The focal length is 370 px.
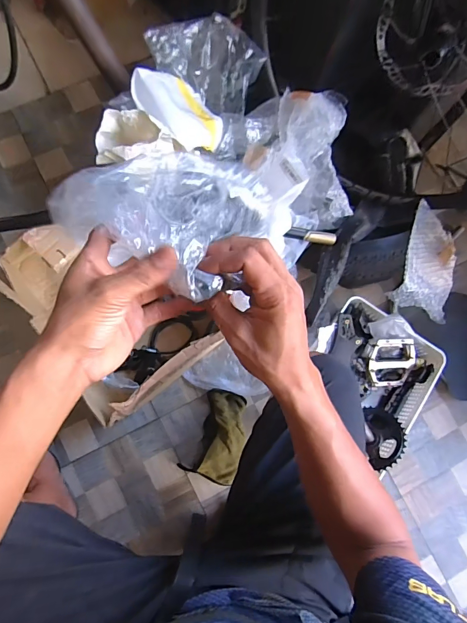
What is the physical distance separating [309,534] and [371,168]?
72.5 centimetres

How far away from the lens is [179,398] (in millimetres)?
786

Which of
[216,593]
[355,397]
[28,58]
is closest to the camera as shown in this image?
[216,593]

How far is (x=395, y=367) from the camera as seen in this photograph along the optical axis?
797 mm

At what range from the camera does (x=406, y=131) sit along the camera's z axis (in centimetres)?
80.1

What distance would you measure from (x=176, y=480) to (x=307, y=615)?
1.294ft

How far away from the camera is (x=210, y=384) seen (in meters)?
0.802

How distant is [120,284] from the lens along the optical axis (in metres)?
0.284

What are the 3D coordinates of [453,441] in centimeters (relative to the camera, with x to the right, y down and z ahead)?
(49.8, 29.7, 83.2)

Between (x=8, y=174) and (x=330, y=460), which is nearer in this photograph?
(x=330, y=460)

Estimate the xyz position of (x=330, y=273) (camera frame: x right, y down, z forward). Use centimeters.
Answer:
(19.7, -7.3, 78.3)

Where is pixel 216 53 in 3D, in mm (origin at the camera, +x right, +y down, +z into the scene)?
(-33, -459, 726)

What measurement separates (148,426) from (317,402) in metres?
0.533

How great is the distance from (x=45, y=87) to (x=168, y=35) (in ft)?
1.304

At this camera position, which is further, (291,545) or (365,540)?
(291,545)

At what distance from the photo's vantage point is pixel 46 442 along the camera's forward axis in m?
0.289

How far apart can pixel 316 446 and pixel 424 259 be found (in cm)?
57.5

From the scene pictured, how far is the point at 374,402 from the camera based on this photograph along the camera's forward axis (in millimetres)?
818

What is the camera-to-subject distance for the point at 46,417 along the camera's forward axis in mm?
280

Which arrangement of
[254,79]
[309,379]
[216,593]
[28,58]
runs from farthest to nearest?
[28,58] > [254,79] > [216,593] > [309,379]

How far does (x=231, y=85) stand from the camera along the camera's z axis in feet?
2.449

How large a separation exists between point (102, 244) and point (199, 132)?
392mm
